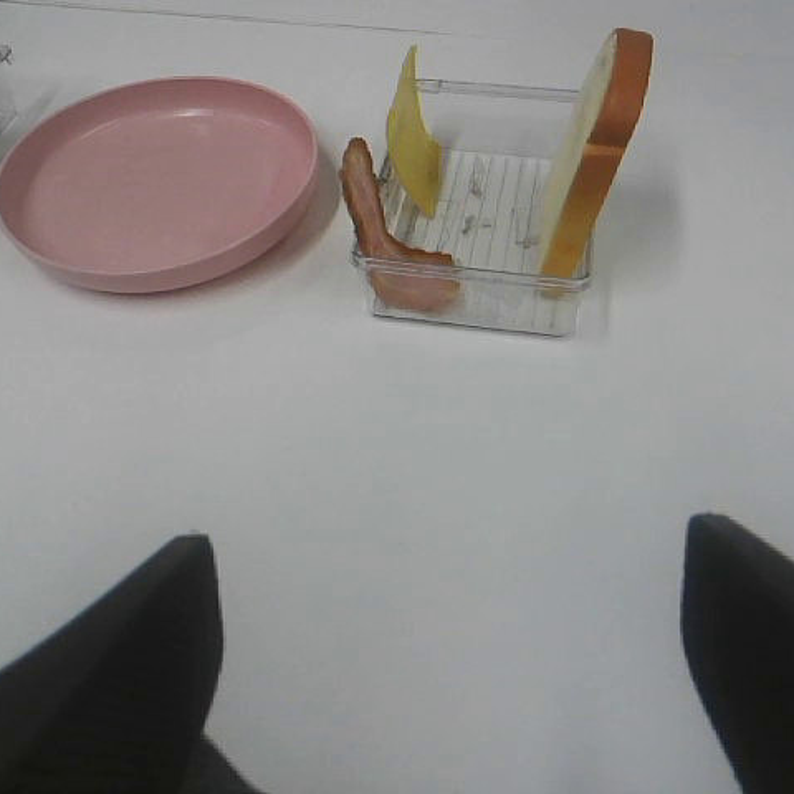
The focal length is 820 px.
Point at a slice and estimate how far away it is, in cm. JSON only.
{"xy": [597, 136], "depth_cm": 41.6}
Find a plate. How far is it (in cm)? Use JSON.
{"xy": [153, 186], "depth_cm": 56.1}
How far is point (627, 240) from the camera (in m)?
0.531
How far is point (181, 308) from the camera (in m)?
0.495
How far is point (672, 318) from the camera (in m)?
0.487
